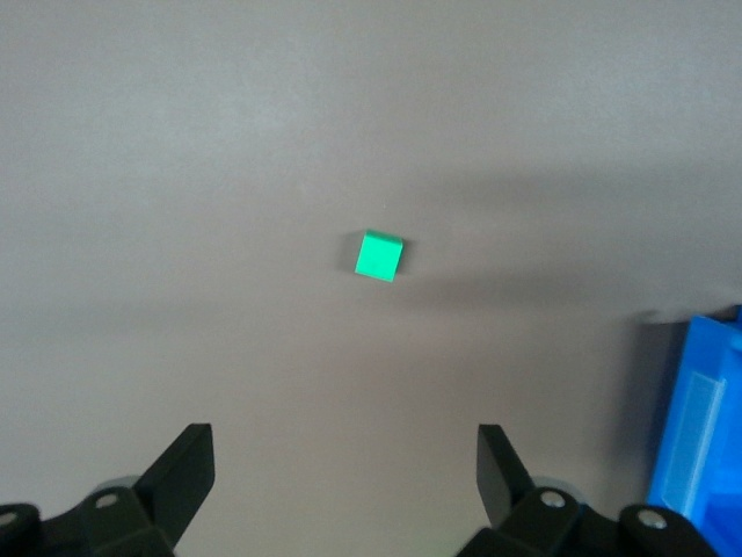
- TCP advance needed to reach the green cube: 23.9 centimetres.
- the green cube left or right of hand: Right.
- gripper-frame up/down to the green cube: Up by 6.7 centimetres.
